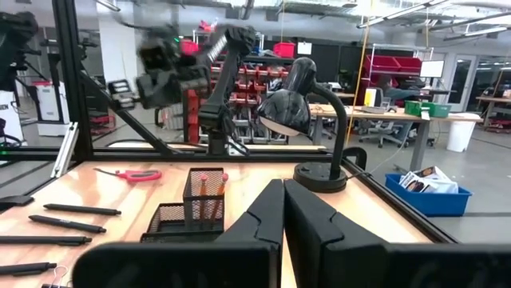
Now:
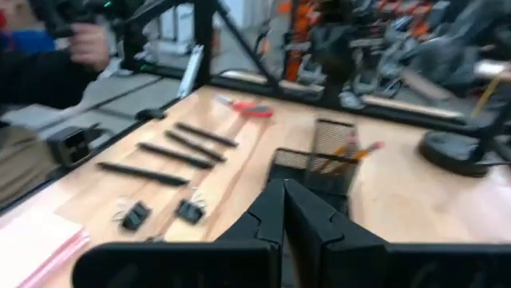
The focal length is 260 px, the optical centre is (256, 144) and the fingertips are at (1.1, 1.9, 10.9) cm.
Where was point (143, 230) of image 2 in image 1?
out of view
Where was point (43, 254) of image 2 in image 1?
out of view
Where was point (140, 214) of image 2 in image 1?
out of view
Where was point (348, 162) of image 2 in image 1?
[216, 200]
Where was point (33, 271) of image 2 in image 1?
out of view
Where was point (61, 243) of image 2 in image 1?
out of view
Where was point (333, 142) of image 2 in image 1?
[205, 186]
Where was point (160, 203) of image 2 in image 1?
out of view
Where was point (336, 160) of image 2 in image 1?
[209, 200]
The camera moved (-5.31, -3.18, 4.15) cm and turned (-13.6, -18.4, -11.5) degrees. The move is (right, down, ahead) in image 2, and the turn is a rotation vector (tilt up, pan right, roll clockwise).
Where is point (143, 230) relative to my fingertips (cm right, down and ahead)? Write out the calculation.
Same point in image 1: out of view, so can't triangulate
Depth ~ 29.6 cm
Right of the camera ~ -13.0 cm
Down from the camera ~ 9.7 cm
Offset = (right, down, depth) - fingertips = (-13.0, 9.7, 29.6) - (1.1, 1.9, 10.9) = (-14.1, 7.8, 18.7) cm
Between the fingers? no
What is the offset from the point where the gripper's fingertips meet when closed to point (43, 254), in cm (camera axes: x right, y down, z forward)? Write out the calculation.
Same point in image 1: out of view, so can't triangulate
Depth ~ 24.7 cm
Right of the camera ~ -20.5 cm
Down from the camera ~ 10.5 cm
Offset = (right, down, depth) - fingertips = (-20.5, 10.5, 24.7) - (1.1, 1.9, 10.9) = (-21.6, 8.6, 13.8) cm
Between the fingers? no
